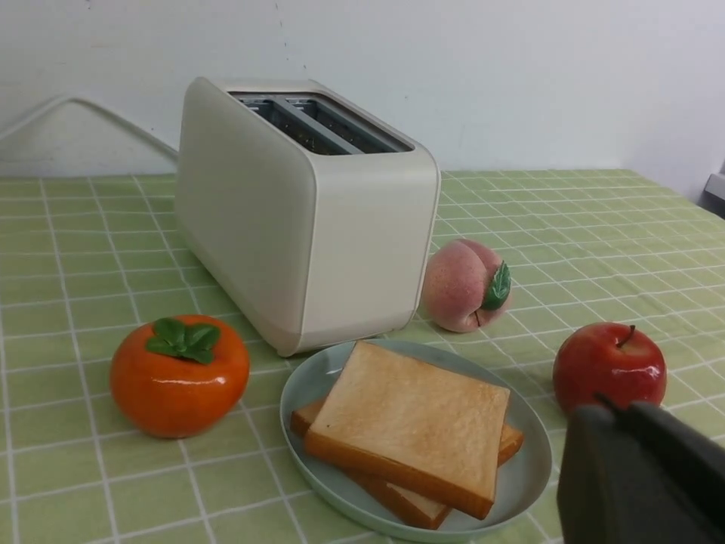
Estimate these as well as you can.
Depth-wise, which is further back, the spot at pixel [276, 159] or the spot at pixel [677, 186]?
The spot at pixel [677, 186].
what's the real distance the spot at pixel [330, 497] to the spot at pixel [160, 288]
Roughly 10.7 inches.
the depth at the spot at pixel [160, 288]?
Roughly 23.0 inches.
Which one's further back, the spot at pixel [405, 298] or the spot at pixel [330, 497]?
The spot at pixel [405, 298].
